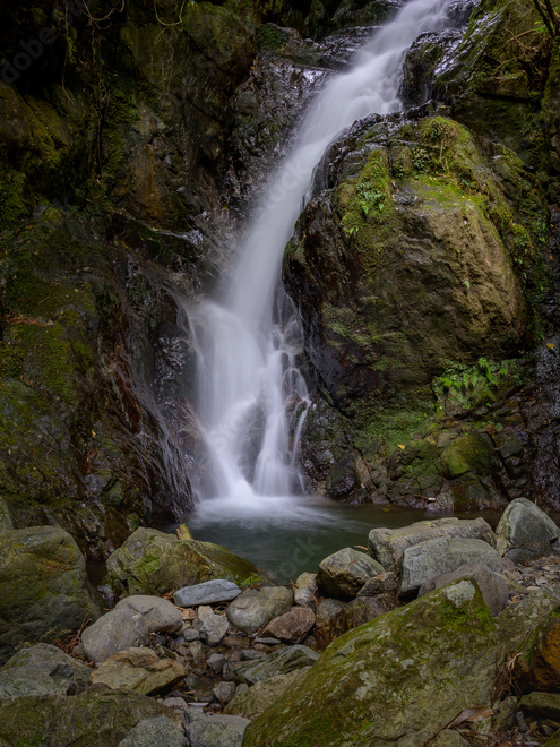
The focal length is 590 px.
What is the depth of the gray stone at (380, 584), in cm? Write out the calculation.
Endpoints: (356, 593), (398, 583)
True size: about 29.8 cm
Size in the image = sqrt((398 - 356)^2 + (593 - 583)^2) = 43 px
Distance = focal length * true size / size in the image = 590 * 29.8 / 43 = 408.9 cm
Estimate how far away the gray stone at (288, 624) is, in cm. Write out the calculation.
Endpoints: (267, 624), (314, 624)
True size: about 33.3 cm
Size in the image = 314 - 267 = 47 px
Distance = focal length * true size / size in the image = 590 * 33.3 / 47 = 418.0 cm
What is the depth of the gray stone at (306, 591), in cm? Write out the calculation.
Endpoints: (305, 571), (305, 607)
True size: about 27.4 cm
Size in the image = 607 - 571 = 36 px
Distance = focal length * true size / size in the image = 590 * 27.4 / 36 = 449.1 cm
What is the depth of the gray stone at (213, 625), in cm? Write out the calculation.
Endpoints: (196, 610), (227, 631)
True size: about 26.2 cm
Size in the image = sqrt((227 - 196)^2 + (631 - 610)^2) = 37 px
Distance = focal length * true size / size in the image = 590 * 26.2 / 37 = 417.8 cm
